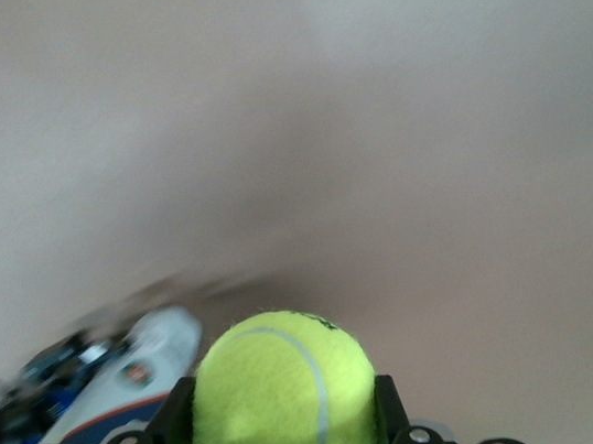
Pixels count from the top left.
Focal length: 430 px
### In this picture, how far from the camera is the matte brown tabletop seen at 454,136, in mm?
Somewhere near 383 mm.

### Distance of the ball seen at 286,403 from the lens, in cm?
The depth is 13 cm.

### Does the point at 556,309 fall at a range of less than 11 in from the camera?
no

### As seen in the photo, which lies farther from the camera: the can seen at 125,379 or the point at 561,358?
My answer is the point at 561,358.

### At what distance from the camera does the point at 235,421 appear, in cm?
That's 13 cm.

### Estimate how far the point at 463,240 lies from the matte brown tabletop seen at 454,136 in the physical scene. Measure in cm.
About 11 cm apart.

